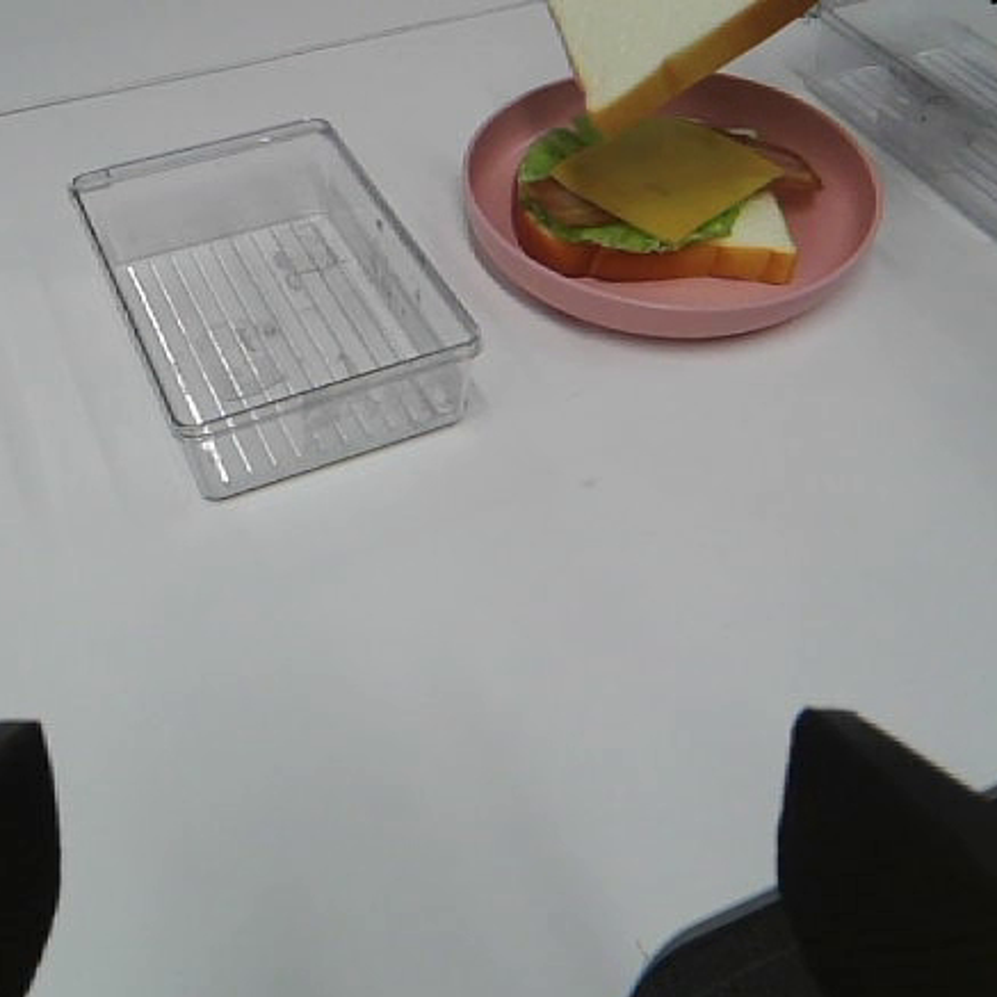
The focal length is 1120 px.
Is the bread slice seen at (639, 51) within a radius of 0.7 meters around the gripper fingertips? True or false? True
